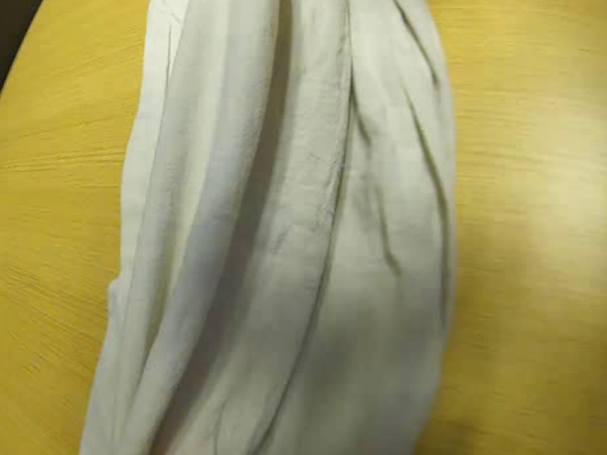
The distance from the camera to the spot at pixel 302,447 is 15 cm.
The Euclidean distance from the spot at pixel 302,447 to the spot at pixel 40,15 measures 71 cm.
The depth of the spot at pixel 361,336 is 16 cm.
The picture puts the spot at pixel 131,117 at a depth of 30 cm.
